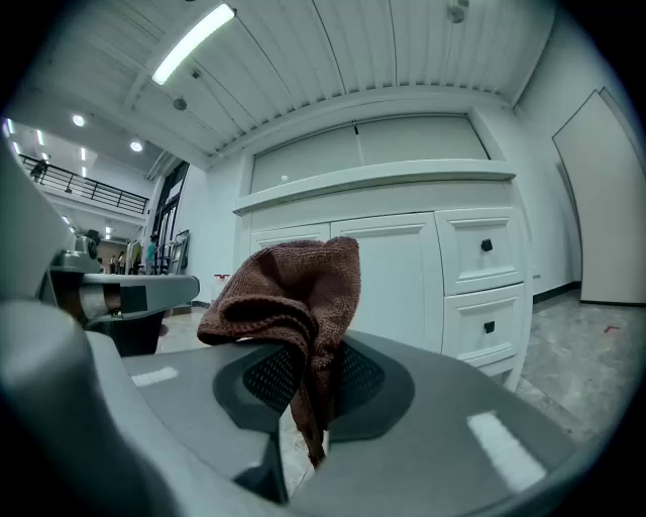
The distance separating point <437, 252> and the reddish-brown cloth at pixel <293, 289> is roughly forty centimetres.
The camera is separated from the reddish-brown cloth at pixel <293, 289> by ten centimetres.
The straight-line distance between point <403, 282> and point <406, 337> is fifteen centimetres.
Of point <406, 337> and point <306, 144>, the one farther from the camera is point <306, 144>.
